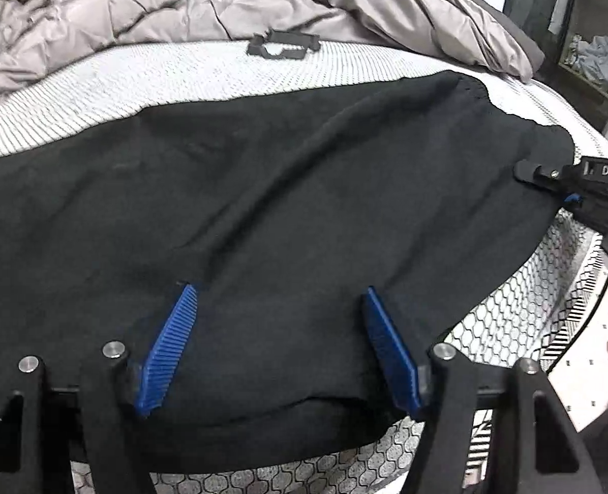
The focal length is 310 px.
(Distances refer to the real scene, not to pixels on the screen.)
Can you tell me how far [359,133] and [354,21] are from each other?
49.7cm

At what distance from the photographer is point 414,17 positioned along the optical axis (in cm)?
48.6

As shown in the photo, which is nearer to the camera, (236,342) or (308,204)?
(236,342)

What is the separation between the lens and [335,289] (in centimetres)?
15.9

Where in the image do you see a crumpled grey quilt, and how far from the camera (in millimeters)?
[134, 4], 439 millimeters

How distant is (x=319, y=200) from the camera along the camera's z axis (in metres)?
0.20

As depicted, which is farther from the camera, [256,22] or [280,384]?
[256,22]

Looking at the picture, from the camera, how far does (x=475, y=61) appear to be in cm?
52.2

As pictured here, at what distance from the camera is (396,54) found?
1.768ft

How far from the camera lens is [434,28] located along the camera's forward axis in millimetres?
491

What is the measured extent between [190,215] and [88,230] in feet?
0.23

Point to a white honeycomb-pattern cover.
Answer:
(506, 319)

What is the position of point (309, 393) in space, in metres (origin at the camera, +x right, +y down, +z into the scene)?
(0.003, 0.061, 0.122)

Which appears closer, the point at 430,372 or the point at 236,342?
the point at 430,372

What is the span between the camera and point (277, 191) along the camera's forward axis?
196mm

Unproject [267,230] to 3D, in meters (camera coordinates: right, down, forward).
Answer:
(-0.021, -0.009, 0.182)

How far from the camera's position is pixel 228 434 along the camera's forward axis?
0.11m

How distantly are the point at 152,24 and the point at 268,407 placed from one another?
2.126 feet
